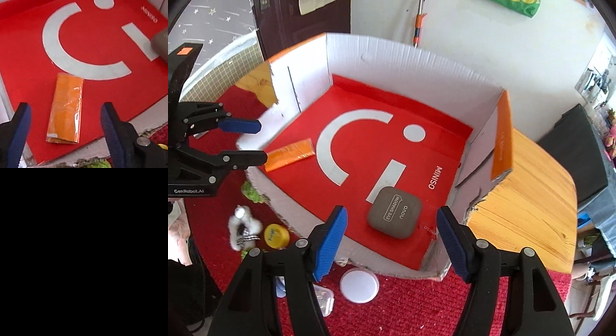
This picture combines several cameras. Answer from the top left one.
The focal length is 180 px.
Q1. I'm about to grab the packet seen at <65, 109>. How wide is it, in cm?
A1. About 2.7 cm.

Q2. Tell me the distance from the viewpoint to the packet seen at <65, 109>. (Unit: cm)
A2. Approximately 16.0 cm.

